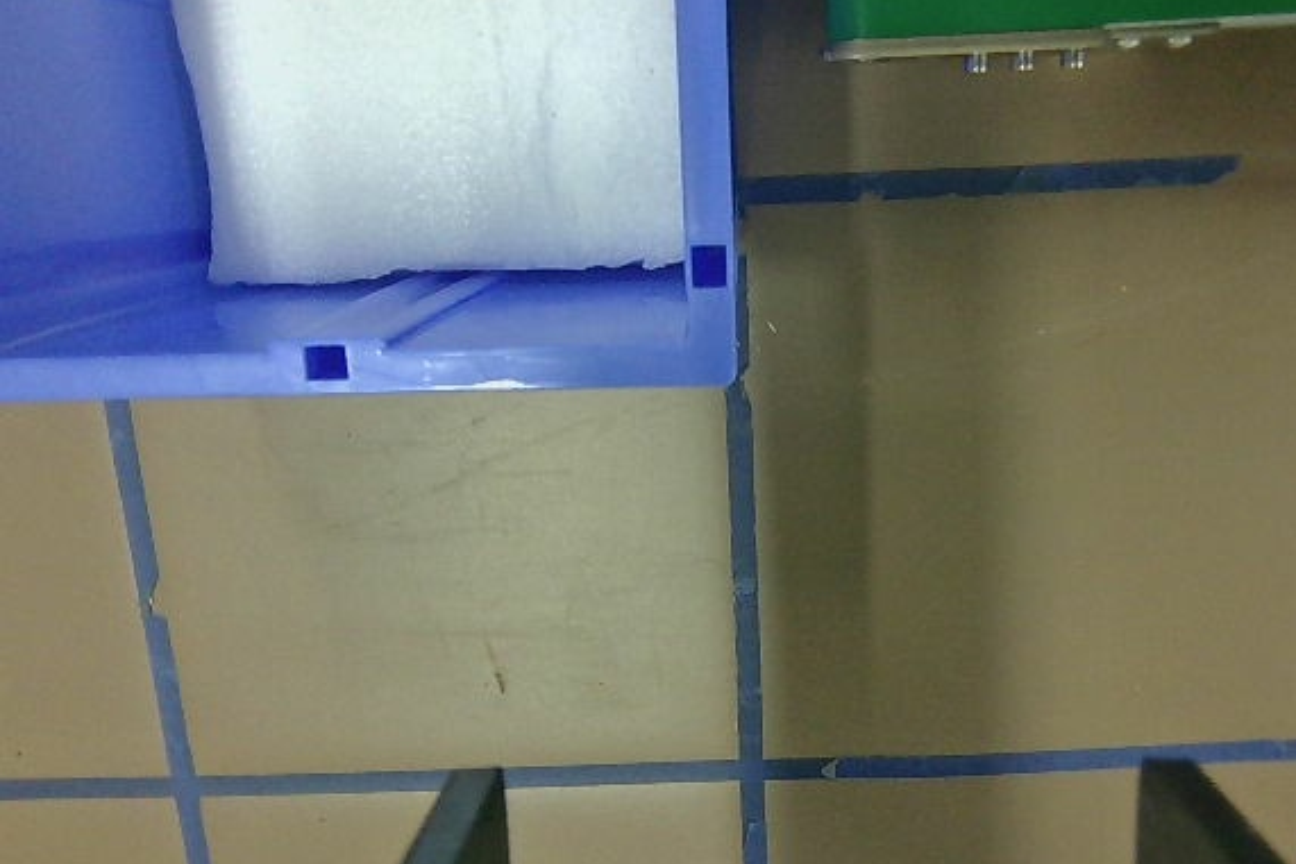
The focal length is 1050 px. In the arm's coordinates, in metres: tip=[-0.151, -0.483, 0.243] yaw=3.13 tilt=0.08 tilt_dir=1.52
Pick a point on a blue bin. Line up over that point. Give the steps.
Blue bin: pixel (114, 314)
Where the gripper would land: (771, 435)
Error right in the image ≈ -0.196 m
Error up in the image ≈ 0.059 m
Image right, in the arm's axes = (cos(yaw), sin(yaw)) = (cos(3.13), sin(3.13)) = (-1.000, 0.012)
Image up, in the arm's axes = (-sin(yaw), cos(yaw)) = (-0.012, -1.000)
Move = error right · image right + error up · image up = -0.196 · (-1.000, 0.012) + 0.059 · (-0.012, -1.000) = (0.195, -0.061) m
New position = tip + move = (-0.151, -0.483) + (0.195, -0.061) = (0.044, -0.544) m
Distance to move = √(0.195² + (-0.061)²) = 0.204 m
Lined up already (within 0.02 m)? 0.204 ≥ 0.02, so no
